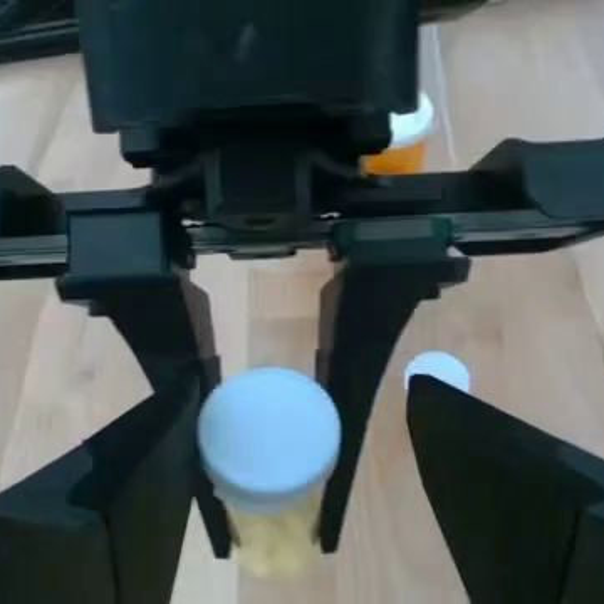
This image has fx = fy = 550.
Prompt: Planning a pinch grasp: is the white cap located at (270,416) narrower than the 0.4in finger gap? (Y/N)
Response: N

